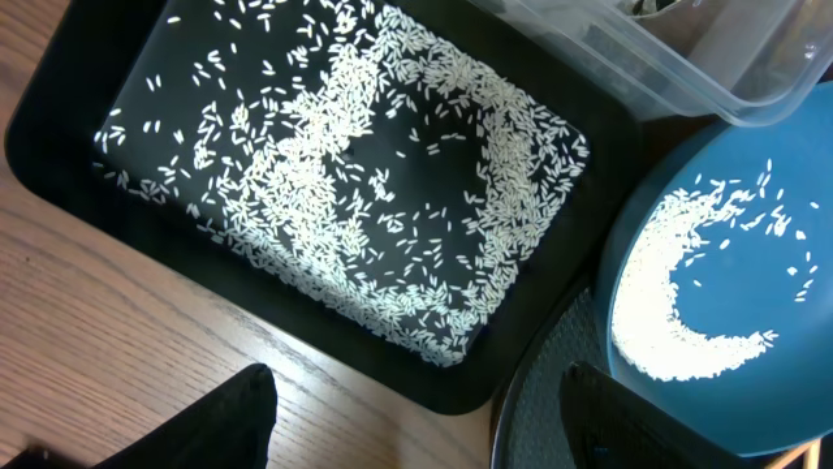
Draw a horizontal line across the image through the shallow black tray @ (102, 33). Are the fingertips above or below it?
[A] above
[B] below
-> [B]
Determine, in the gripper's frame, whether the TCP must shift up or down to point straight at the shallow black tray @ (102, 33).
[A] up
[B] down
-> [A]
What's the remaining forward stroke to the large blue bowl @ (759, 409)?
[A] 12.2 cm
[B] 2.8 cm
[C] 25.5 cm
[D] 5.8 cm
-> [A]
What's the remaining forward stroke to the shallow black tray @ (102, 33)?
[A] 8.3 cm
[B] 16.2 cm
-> [B]
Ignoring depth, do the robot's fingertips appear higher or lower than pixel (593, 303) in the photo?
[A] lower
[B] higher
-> [A]
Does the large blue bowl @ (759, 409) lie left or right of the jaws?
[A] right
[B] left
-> [A]
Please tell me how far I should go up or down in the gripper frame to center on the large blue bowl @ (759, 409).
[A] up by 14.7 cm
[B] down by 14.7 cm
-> [B]
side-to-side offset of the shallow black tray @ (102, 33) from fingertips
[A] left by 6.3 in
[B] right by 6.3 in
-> [A]
